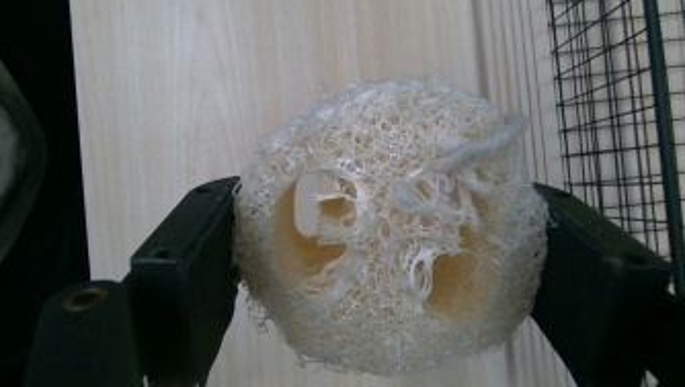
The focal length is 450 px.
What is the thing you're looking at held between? Your two black gripper fingers
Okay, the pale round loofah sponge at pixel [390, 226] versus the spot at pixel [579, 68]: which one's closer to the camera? the pale round loofah sponge at pixel [390, 226]
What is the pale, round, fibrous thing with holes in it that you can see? A loofah sponge
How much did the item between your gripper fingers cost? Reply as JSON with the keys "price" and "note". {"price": null, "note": "The price can't be told from the photo."}
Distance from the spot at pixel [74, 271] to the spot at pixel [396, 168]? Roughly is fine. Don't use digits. thirteen inches
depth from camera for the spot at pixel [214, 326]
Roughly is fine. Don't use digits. three inches
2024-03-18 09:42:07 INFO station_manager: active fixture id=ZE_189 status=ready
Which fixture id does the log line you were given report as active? The active fixture id is ZE_189.
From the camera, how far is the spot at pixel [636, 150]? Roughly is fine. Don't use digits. nine inches
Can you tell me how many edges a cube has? A cube has 12 edges.
